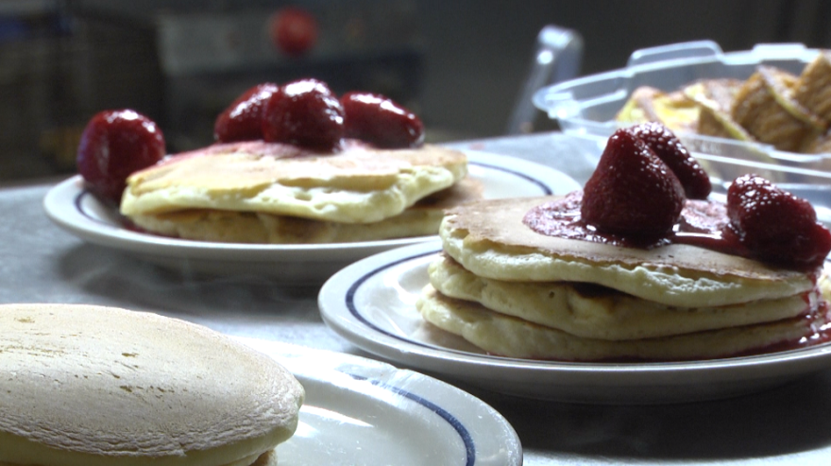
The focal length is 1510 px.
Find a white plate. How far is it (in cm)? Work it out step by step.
Position in the image: (274, 257)
Edge pixels: (62, 227), (576, 185)
Span in pixels = sqrt((576 - 62)^2 + (227 - 185)^2) = 516 px
True span: about 22.0 cm
Distance from the camera = focal length * true span / span in pixels = 1510 * 22.0 / 516 = 64.4 cm
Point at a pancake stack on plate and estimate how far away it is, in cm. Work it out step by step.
Position in the image: (299, 192)
Edge pixels: (124, 198), (481, 186)
Span in pixels = sqrt((481 - 124)^2 + (198 - 186)^2) = 357 px
True span: about 15.8 cm
Distance from the camera = focal length * true span / span in pixels = 1510 * 15.8 / 357 = 66.8 cm
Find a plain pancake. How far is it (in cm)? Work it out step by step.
Position in the image: (601, 306)
Edge pixels: (433, 286), (802, 312)
Span in pixels = sqrt((802 - 433)^2 + (312 - 286)^2) = 370 px
True span: about 12.7 cm
Distance from the camera = focal length * true span / span in pixels = 1510 * 12.7 / 370 = 51.8 cm
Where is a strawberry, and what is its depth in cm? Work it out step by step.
Position in the image: (632, 191)
Edge pixels: (607, 143), (655, 236)
Span in pixels = sqrt((655 - 607)^2 + (236 - 143)^2) = 105 px
True span: about 3.8 cm
Distance from the camera = focal length * true span / span in pixels = 1510 * 3.8 / 105 = 54.6 cm
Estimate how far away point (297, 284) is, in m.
0.643
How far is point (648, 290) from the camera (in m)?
0.508
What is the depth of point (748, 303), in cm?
52.3
